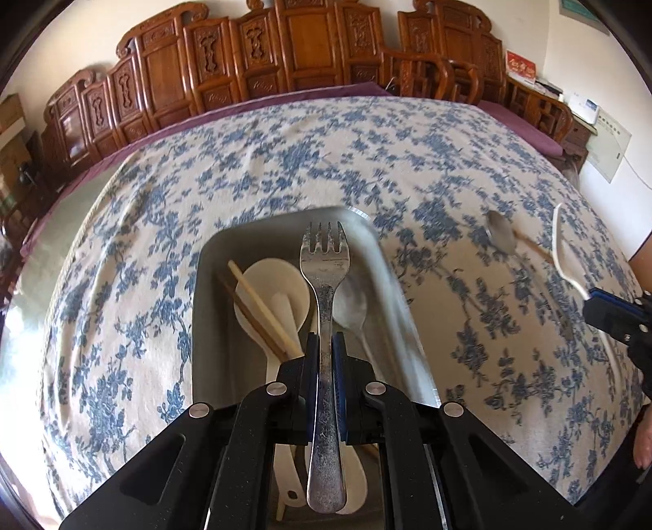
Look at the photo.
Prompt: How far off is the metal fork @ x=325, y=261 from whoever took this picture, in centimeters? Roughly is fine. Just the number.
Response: 14

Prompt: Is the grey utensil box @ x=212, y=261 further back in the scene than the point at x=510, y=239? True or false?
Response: False

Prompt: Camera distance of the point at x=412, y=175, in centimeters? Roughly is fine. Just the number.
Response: 29

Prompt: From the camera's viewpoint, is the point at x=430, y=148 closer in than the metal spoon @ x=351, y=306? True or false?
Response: False

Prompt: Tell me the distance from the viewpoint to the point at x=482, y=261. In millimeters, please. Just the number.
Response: 209

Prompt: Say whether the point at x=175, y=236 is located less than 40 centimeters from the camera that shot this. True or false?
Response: True

